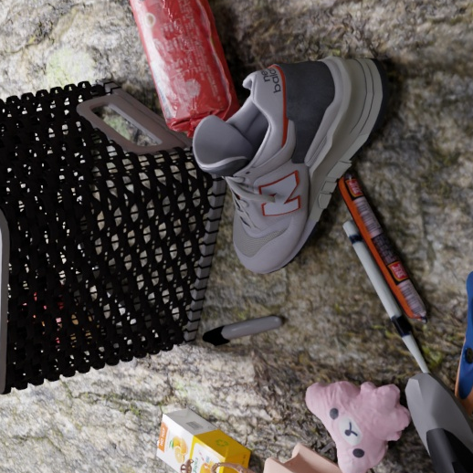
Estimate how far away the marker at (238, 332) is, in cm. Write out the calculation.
Edges: (203, 340), (283, 317)
Actual span across the line of sight ≈ 8.9 cm
Span in pixels = sqrt((283 - 203)^2 + (340 - 317)^2) = 83 px
Focal length ≈ 840 px
Distance = focal length * actual span / span in pixels = 840 * 8.9 / 83 = 90.1 cm
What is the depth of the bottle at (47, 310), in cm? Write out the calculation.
Edges: (10, 309), (94, 326)
Actual span across the line of sight ≈ 11.7 cm
Span in pixels = sqrt((94 - 10)^2 + (326 - 309)^2) = 86 px
Distance = focal length * actual span / span in pixels = 840 * 11.7 / 86 = 114.3 cm
